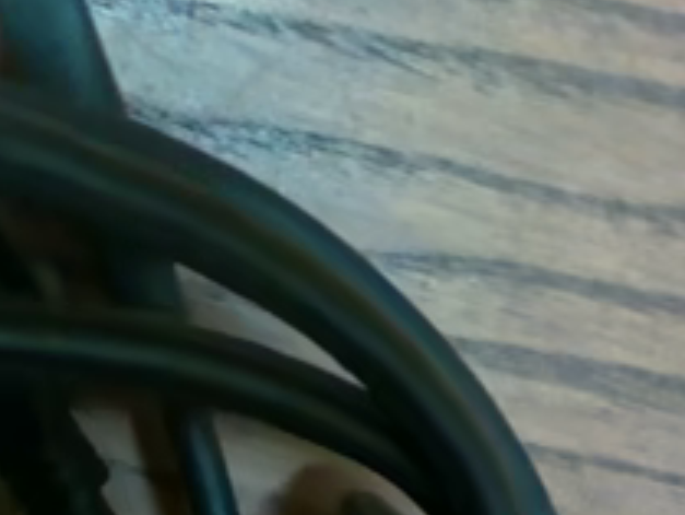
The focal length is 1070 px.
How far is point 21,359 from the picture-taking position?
7.4 cm

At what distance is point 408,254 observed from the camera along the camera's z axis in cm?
11.3

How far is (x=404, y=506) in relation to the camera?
111 millimetres

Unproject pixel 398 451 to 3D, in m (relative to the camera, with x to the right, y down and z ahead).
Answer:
(0.004, 0.015, 0.087)

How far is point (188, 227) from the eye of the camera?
0.237ft

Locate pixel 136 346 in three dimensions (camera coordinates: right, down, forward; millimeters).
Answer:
(-15, 7, 78)

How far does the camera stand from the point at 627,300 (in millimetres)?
121

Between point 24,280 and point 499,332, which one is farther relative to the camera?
point 499,332

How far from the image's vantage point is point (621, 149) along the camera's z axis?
0.394 feet

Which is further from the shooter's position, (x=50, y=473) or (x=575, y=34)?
(x=575, y=34)

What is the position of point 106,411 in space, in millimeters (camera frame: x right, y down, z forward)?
(-23, 15, 102)

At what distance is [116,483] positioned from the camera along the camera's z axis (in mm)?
103

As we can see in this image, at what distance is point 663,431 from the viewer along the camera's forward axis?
0.400 feet

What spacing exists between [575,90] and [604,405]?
0.032 metres

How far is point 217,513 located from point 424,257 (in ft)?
0.108

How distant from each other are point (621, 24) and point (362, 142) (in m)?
0.031

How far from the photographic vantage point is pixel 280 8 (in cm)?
10.8

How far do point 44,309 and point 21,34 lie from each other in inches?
1.20

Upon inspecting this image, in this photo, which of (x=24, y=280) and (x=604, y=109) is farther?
(x=604, y=109)

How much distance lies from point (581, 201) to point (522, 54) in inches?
0.64
